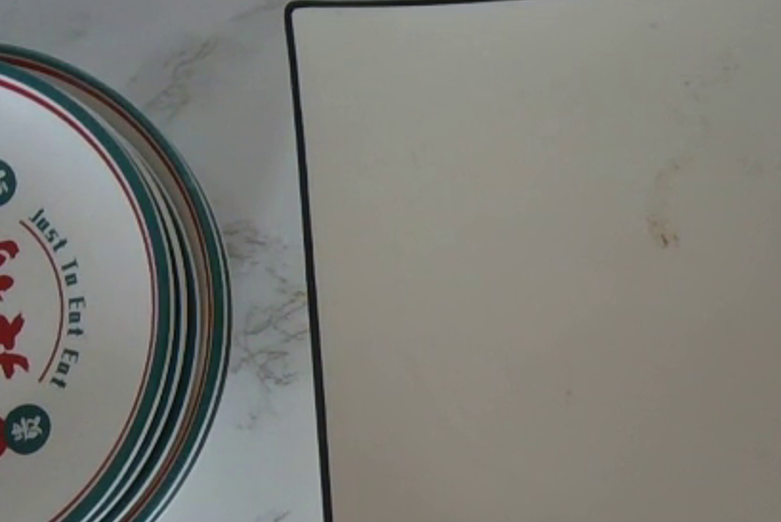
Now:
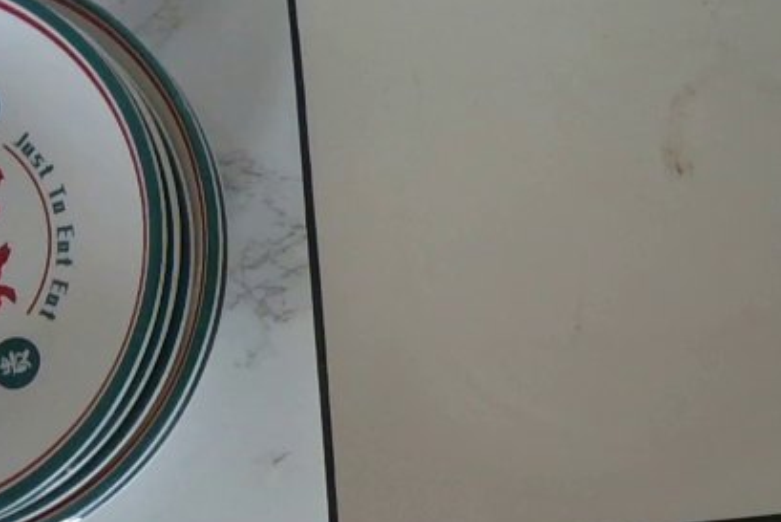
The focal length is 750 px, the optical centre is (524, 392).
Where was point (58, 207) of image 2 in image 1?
[70, 279]
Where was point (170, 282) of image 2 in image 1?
[178, 348]
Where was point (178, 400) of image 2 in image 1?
[183, 465]
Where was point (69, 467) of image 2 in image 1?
out of view
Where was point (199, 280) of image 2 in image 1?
[205, 349]
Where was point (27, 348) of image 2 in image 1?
[38, 415]
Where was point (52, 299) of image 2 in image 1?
[63, 367]
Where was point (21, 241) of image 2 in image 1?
[35, 312]
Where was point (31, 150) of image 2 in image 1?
[46, 225]
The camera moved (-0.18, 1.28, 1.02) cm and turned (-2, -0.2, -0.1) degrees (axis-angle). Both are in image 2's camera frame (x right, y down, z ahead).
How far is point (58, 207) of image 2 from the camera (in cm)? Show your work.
In image 1: (70, 279)
Lens distortion: small
Corrected for the turn = (70, 279) rotated by (2, 0.2, 0.1) degrees = (71, 252)
Shift in y = 252 - 207 = 45 px
Pixels from centre = 252 - 392 = -140 px
Depth = (focal length * move down - pixels from centre * move ahead) / shift = (750 * 1.28 - (-140) * 1.02) / 45 = (960 - (-142.8)) / 45 = 1102.8 / 45 = 24.5 cm
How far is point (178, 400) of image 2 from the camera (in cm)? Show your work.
In image 1: (183, 465)
Lens distortion: small
Corrected for the turn = (183, 465) rotated by (2, 0.2, 0.1) degrees = (187, 438)
Shift in y = 438 - 400 = 38 px
Pixels from centre = 438 - 392 = 46 px
Depth = (focal length * move down - pixels from centre * move ahead) / shift = (750 * 1.28 - 46 * 1.02) / 38 = (960 - 46.92) / 38 = 913.08 / 38 = 24.0 cm
